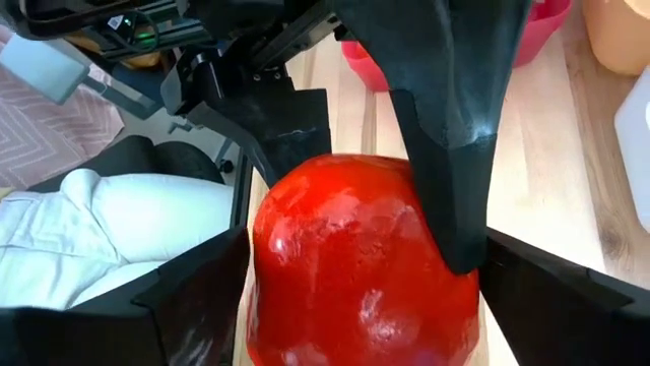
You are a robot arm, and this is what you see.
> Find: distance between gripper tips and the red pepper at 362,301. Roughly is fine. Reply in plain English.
1 inch from the fingertips.
